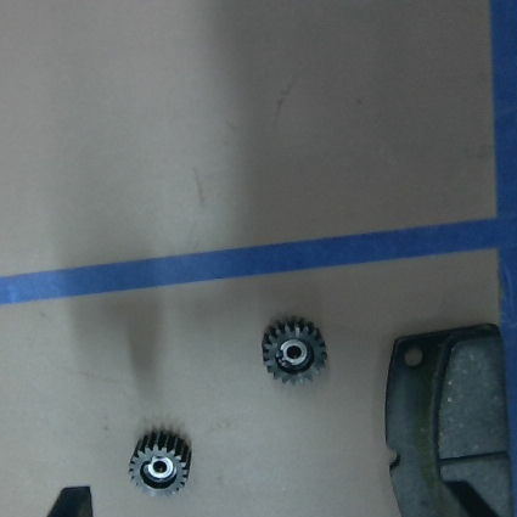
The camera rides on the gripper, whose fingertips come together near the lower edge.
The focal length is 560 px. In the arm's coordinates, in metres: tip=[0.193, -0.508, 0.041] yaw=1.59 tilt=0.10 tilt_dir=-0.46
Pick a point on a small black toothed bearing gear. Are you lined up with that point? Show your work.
Small black toothed bearing gear: pixel (161, 459)
Where the gripper would land: (257, 425)
Gap right in the picture ~ -0.035 m
Gap up in the picture ~ -0.009 m
Picture right, in the arm's axes = (cos(yaw), sin(yaw)) = (cos(1.59), sin(1.59)) = (-0.019, 1.000)
Picture up, in the arm's axes = (-sin(yaw), cos(yaw)) = (-1.000, -0.019)
Move = gap right * picture right + gap up * picture up = -0.035 * (-0.019, 1.000) + (-0.009) * (-1.000, -0.019) = (0.010, -0.035) m
Target = tip + move = (0.193, -0.508) + (0.010, -0.035) = (0.203, -0.543) m
Distance to move = sqrt(0.010**2 + (-0.035)**2) = 0.036 m
Lined up (within 0.02 m)? 0.036 >= 0.02, so no
